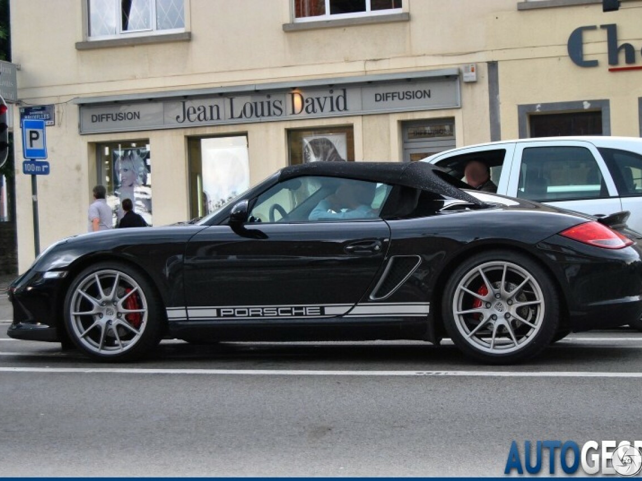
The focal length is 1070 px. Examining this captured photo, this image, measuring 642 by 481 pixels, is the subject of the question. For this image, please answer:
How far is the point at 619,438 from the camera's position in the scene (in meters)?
4.74

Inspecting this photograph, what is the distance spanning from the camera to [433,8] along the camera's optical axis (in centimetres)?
1832

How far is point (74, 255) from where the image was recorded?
740cm

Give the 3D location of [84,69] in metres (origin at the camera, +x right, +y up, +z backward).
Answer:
(-4.46, 3.24, -20.34)

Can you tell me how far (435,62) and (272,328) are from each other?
12.1 metres

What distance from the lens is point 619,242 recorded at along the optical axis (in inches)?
263

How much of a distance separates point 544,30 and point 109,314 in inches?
481

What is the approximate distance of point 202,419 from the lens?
5.48 m

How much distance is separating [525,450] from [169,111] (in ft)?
52.4

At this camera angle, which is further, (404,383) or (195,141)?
(195,141)

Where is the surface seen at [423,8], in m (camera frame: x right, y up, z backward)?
(1.75, 3.99, -18.39)

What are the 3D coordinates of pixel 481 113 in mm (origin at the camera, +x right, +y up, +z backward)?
(2722, 2153, -18139)

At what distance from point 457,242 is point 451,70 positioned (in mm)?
11784

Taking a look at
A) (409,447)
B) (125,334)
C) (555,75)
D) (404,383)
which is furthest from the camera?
(555,75)

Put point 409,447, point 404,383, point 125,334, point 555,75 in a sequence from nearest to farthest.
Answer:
1. point 409,447
2. point 404,383
3. point 125,334
4. point 555,75

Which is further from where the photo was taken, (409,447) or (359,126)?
(359,126)

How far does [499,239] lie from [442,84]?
472 inches

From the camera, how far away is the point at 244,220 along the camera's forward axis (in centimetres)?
712

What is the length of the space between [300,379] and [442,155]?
4163mm

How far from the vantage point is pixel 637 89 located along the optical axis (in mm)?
17249

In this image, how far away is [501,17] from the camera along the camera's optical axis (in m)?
18.0

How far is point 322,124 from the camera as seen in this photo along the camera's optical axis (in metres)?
19.1

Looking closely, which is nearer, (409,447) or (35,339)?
(409,447)
